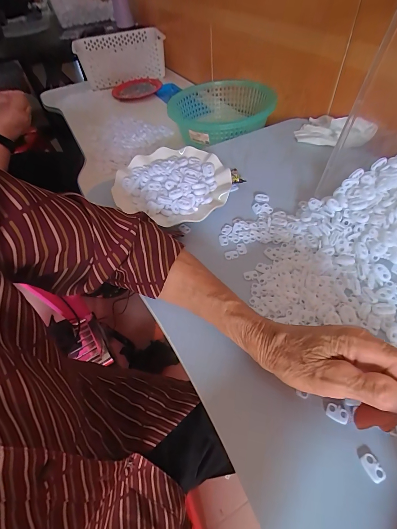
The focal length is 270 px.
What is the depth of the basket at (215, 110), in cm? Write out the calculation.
Endpoints: (176, 125), (275, 92)
Actual size ≈ 24.2 cm
Apparent size = √((275 − 176)² + (125 − 92)²) = 104 px
Distance from the camera = focal length × actual size / apparent size = 270 × 24.2 / 104 = 62.8 cm
